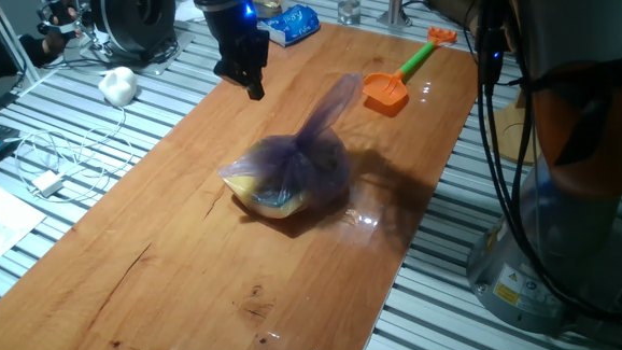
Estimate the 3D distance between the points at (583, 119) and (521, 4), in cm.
13.0
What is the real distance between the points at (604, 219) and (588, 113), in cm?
12.5
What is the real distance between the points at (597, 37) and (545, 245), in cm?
29.9
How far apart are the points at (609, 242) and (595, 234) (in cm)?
2.5
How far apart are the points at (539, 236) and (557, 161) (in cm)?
18.4
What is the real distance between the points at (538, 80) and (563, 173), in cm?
10.0
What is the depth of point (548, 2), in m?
0.470
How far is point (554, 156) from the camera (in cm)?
51.5
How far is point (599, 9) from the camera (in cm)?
44.9
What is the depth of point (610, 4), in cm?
44.6
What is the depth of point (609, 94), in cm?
46.6
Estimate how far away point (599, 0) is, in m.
0.447
